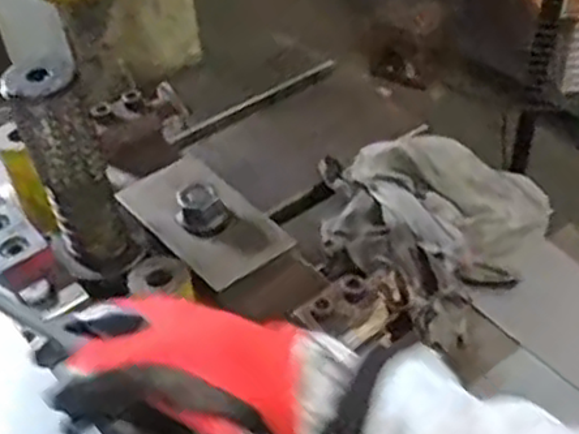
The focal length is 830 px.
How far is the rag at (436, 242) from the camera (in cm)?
86.7
